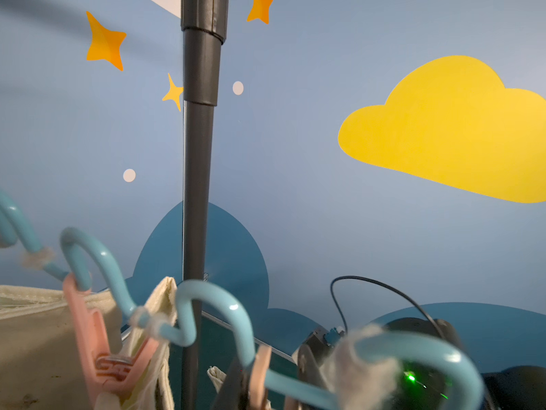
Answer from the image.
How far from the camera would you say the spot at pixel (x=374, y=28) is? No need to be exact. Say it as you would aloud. Three hundred seventy-nine millimetres.
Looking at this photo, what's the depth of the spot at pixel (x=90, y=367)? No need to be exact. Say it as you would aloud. One hundred seven millimetres.
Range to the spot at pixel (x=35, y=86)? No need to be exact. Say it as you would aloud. Two hundred eighty-eight millimetres.
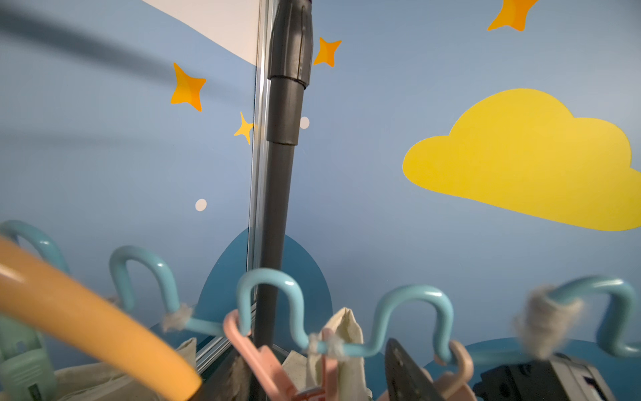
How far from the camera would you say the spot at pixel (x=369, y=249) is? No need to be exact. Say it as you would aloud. Four hundred ninety millimetres.
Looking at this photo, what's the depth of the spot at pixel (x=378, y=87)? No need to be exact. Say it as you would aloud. Four hundred eleven millimetres.
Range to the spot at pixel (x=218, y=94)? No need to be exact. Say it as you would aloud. Four hundred ten millimetres.
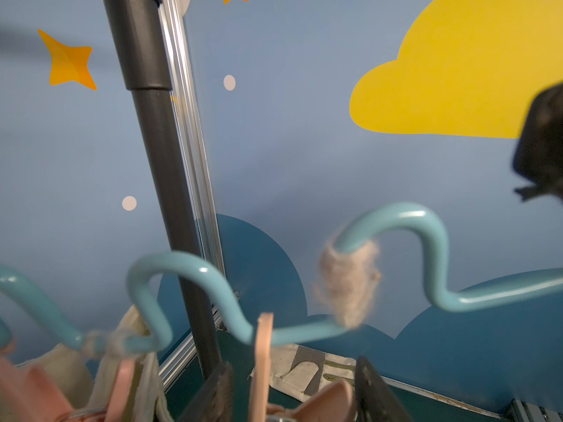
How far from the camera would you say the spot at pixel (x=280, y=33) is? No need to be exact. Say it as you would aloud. Three hundred ninety-one millimetres.
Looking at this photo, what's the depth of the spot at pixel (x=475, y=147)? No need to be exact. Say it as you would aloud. Three hundred twenty-eight millimetres.
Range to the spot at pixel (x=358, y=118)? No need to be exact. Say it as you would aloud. Three hundred eighty-one millimetres.
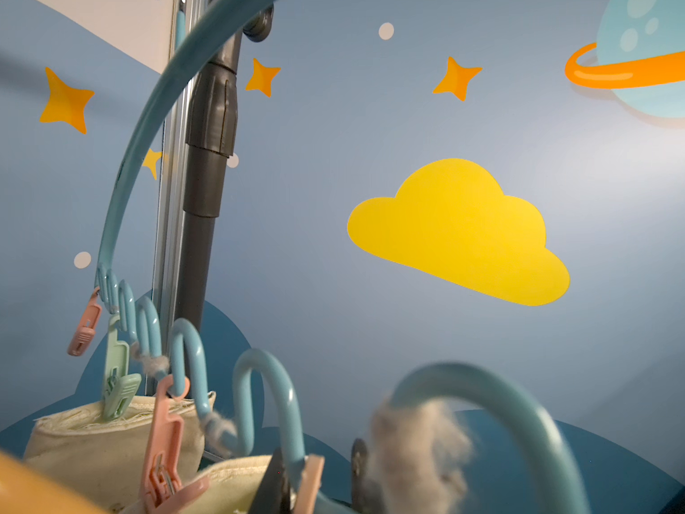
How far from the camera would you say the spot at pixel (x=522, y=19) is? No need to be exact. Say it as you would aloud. Four hundred twenty-seven millimetres.
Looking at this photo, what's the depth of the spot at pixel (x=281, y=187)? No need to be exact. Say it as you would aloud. Five hundred nine millimetres.
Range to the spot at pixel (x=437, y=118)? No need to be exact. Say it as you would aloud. Four hundred fifty-seven millimetres.
